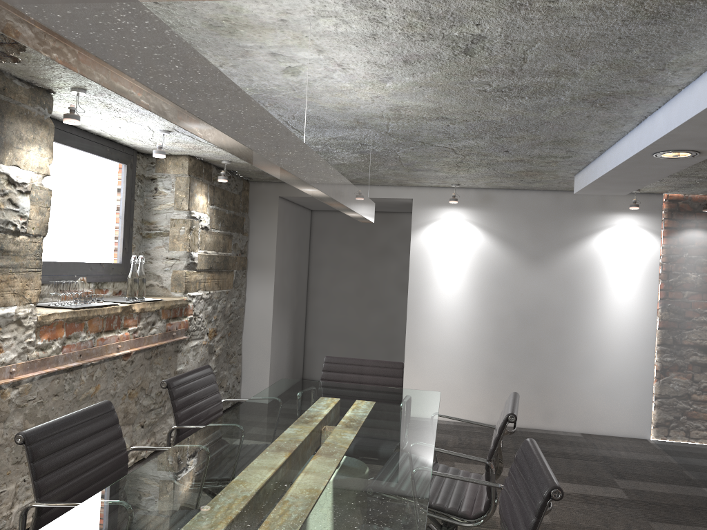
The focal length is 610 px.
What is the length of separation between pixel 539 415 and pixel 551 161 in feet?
8.14

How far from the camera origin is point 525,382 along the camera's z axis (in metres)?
5.52

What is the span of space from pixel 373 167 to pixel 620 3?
3.09 m

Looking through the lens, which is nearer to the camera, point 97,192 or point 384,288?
point 97,192

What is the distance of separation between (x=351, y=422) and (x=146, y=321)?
6.44 ft

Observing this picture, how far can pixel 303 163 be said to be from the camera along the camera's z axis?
1.83m

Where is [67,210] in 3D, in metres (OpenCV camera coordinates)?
(-1.77, -0.34, 3.79)

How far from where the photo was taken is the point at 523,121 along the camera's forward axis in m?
3.07

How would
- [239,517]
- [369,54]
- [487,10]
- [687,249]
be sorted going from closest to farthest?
[239,517] < [487,10] < [369,54] < [687,249]

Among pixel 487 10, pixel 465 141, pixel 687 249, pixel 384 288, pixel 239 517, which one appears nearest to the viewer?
pixel 239 517

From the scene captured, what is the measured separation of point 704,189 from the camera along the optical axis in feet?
14.6

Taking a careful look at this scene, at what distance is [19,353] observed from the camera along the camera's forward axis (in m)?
2.86

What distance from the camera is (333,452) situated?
2.19 metres

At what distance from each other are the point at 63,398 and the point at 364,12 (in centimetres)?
252

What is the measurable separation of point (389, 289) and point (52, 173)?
4.19 metres

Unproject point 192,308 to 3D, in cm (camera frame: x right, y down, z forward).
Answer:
(-124, 34, 473)

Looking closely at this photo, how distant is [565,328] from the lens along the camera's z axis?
5.46 meters

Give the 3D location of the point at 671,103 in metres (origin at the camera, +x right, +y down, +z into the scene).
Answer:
(1.34, -0.68, 2.57)

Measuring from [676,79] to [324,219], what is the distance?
5.16 m

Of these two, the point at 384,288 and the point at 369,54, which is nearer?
the point at 369,54

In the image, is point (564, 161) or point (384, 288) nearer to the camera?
point (564, 161)

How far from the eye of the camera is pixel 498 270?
5.57 m

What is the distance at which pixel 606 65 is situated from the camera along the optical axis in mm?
2216
